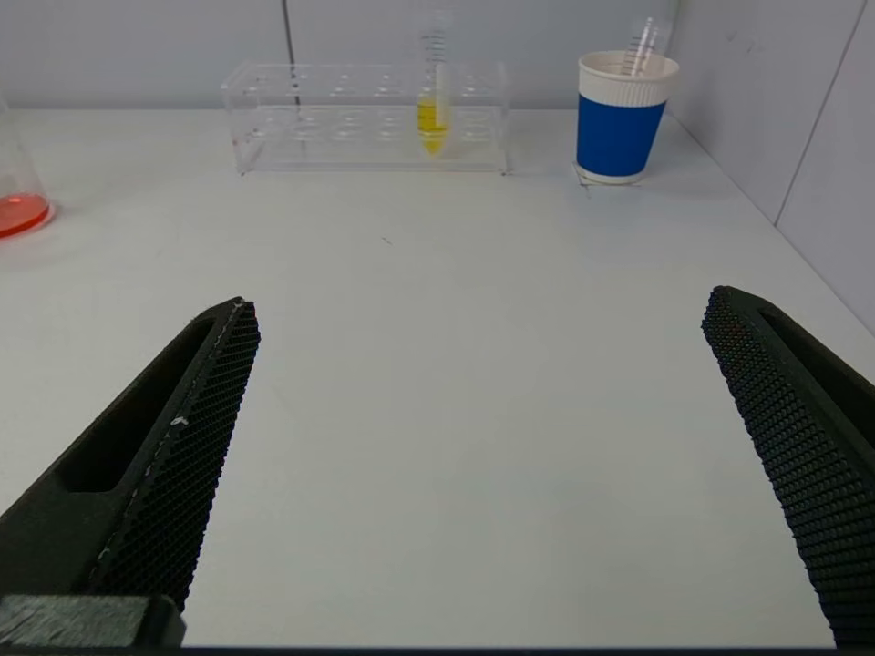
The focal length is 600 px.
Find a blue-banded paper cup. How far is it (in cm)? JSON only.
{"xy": [623, 98], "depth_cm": 45.0}
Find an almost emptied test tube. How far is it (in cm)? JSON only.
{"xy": [433, 121], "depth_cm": 49.9}
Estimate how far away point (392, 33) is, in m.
0.62
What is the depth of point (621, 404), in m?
0.30
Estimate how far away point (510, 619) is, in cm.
21.6
